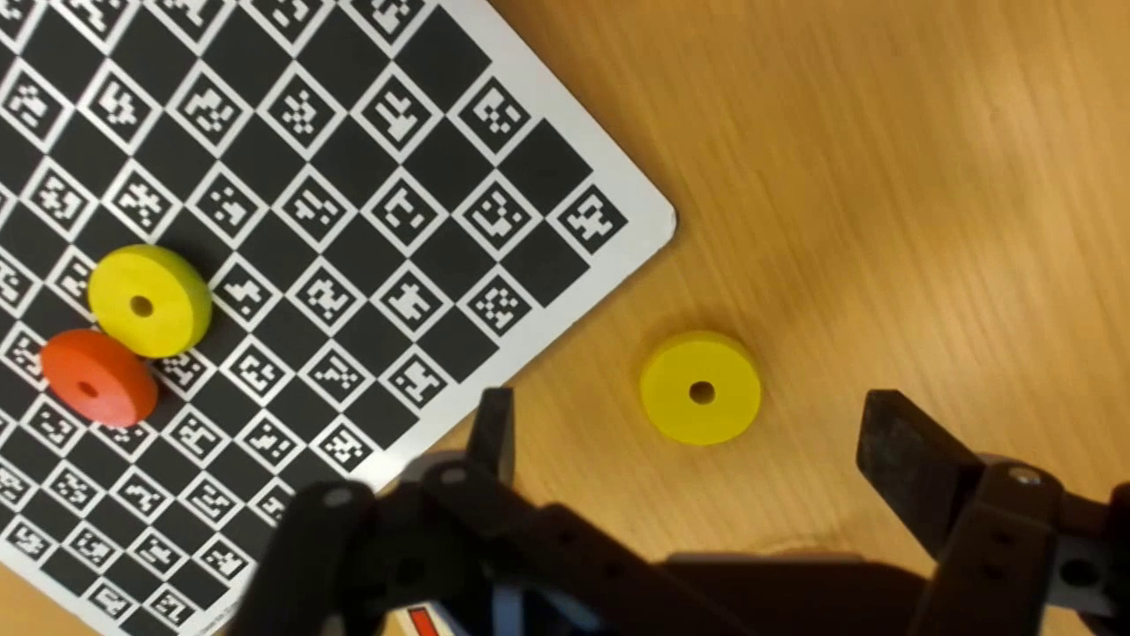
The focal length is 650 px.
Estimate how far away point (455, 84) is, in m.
0.18
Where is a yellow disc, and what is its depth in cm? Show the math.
Location: (680, 415)
Edge pixels: (638, 388), (763, 388)
Size in pixels = 763 - 638 = 125 px
True size ≈ 3.7 cm
Depth = focal length * true size / size in pixels = 650 * 3.7 / 125 = 19.2 cm
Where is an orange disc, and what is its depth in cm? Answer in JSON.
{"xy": [93, 367], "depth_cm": 20.4}
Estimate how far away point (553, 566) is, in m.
0.09
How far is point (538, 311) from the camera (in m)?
0.20
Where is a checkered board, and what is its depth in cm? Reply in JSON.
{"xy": [494, 212], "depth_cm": 18.9}
